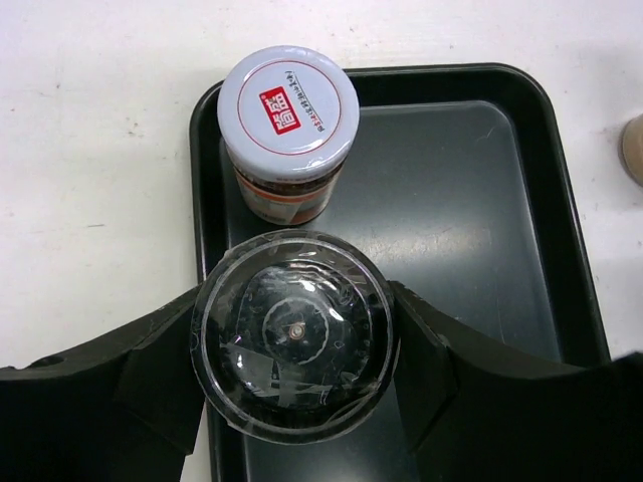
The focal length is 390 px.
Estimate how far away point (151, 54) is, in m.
0.270
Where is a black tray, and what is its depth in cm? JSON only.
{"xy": [452, 195], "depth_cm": 27.0}
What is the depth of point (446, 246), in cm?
26.3
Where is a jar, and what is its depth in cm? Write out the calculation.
Location: (288, 105)
Endpoints: (229, 154), (358, 110)
Size in the image = sqrt((358 - 229)^2 + (154 - 110)^2) = 136 px
True size ≈ 5.9 cm
Distance from the camera = focal length * true size / size in the image = 390 * 5.9 / 136 = 16.9 cm
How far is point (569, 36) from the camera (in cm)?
30.2
